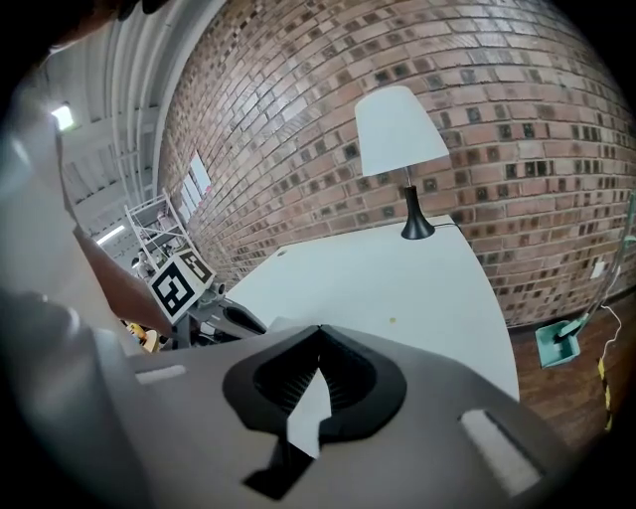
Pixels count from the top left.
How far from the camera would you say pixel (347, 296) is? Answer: 11.6 inches
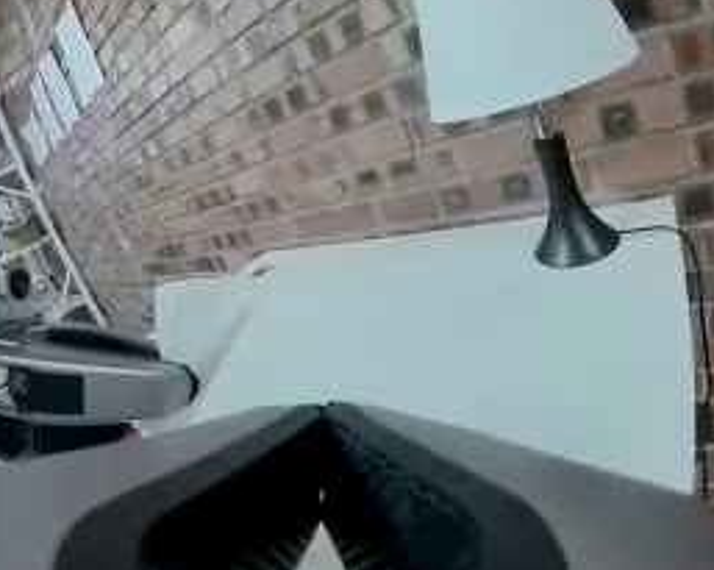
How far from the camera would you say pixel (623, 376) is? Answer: 11.3 inches
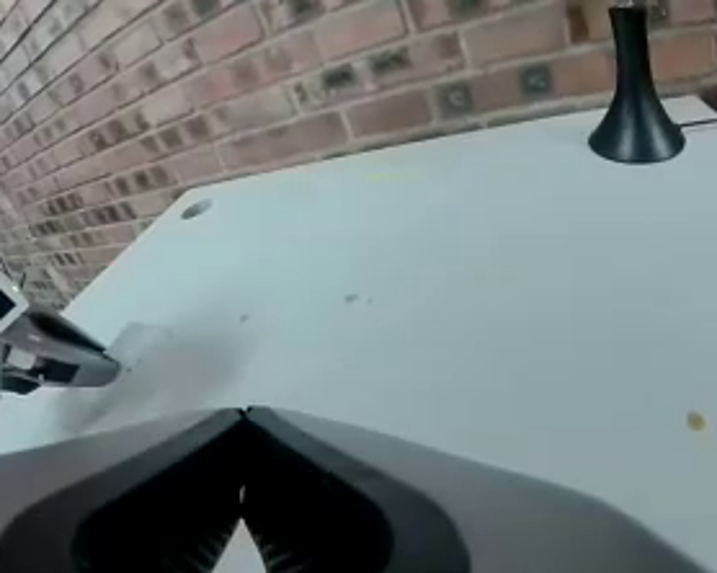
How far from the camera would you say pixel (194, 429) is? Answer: 3.6 inches
